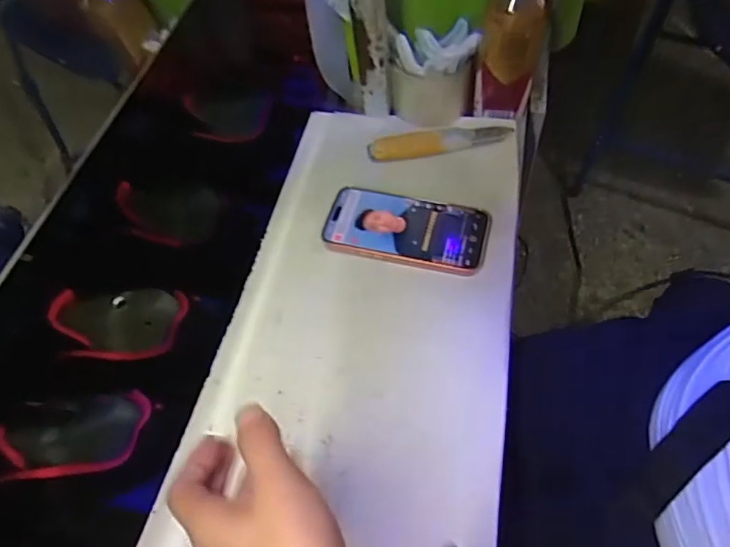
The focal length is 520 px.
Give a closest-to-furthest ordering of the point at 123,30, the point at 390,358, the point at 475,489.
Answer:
1. the point at 475,489
2. the point at 390,358
3. the point at 123,30

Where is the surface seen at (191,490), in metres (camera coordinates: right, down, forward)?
(-0.104, 0.130, 0.311)

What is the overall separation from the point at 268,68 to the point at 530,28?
0.453 metres

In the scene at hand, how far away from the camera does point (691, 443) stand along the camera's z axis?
371mm

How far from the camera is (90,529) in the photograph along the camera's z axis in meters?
0.542

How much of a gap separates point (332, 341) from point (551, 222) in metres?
1.150

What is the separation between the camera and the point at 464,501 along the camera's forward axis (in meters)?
0.401

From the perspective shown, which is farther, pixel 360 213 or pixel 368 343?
pixel 360 213

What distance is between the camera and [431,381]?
46.6 centimetres

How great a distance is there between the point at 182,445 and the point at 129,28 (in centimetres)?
52.9

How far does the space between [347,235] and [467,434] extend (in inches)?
8.99

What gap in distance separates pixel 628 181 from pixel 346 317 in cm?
155.0

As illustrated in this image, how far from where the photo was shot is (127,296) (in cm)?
50.1

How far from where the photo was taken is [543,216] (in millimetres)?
1452

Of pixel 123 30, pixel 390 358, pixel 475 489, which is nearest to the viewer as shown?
pixel 475 489

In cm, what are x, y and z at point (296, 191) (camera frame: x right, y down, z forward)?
(-8.2, -9.7, 61.8)

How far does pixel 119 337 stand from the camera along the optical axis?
0.498 metres

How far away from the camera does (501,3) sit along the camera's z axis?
583mm

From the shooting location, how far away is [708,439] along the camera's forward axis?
14.22 inches

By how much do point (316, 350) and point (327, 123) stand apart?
31.9cm

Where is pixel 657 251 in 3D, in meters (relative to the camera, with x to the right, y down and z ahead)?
(0.878, -0.065, 1.523)

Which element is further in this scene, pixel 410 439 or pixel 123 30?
pixel 123 30

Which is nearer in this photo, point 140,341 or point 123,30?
point 140,341
